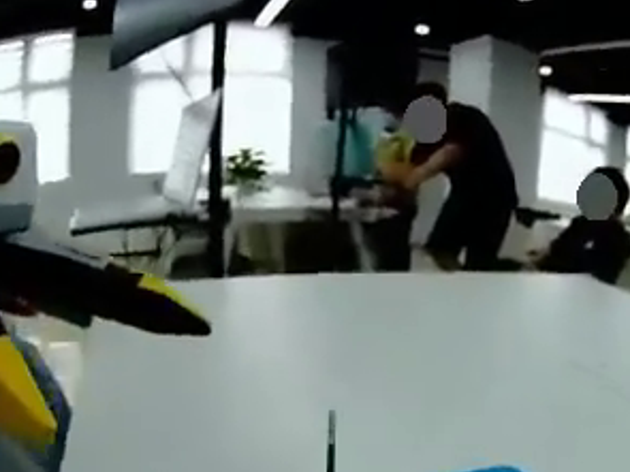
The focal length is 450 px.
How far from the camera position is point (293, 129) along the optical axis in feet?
14.446

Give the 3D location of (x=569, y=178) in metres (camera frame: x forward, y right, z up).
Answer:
(4.844, 3.023, 0.848)

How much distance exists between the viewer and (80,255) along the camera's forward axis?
0.765ft

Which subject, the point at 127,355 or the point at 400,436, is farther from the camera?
the point at 127,355

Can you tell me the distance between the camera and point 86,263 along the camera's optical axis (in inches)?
8.89

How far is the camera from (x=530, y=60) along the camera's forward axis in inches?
145.48

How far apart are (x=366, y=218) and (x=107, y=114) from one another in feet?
9.597

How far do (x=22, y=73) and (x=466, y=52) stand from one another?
13.676ft

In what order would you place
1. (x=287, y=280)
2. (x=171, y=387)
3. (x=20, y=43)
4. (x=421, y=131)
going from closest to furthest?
(x=171, y=387), (x=287, y=280), (x=421, y=131), (x=20, y=43)

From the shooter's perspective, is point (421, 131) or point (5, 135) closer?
point (5, 135)

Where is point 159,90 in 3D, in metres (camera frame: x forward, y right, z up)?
(3.979, -1.447, 1.440)

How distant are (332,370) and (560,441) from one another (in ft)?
0.787

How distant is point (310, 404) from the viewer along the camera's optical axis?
0.379 m

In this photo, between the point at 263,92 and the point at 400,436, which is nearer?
the point at 400,436

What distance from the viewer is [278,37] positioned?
421.0cm

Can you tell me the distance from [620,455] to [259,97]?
433.8 cm

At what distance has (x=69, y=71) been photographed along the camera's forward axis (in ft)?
12.042

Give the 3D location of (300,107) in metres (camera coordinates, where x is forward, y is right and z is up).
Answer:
(4.390, -0.149, 1.291)

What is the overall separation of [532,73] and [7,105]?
4.891 m

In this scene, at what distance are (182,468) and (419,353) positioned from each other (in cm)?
32.1

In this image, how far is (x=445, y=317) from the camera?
648mm

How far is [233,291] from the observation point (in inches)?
28.26

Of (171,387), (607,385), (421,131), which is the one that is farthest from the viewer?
(421,131)
